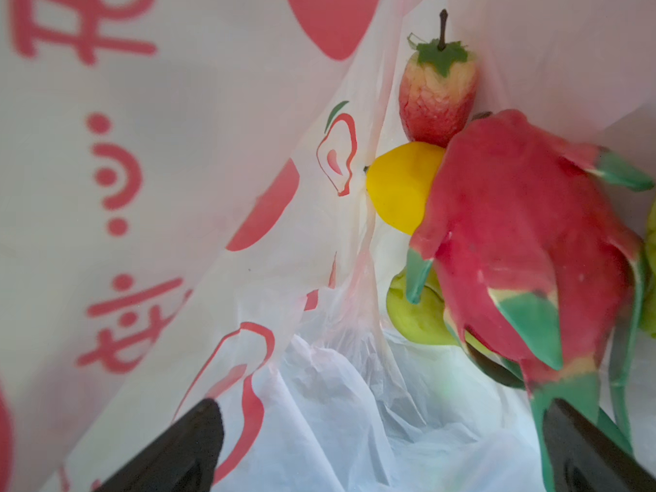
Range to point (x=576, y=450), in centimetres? 7.5 cm
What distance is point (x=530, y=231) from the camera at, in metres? 0.119 m
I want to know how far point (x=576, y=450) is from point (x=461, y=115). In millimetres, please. 185 mm
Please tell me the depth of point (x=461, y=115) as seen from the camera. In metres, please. 0.203 m
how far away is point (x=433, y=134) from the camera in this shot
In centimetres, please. 21.7 cm
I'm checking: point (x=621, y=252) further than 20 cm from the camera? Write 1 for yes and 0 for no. 0
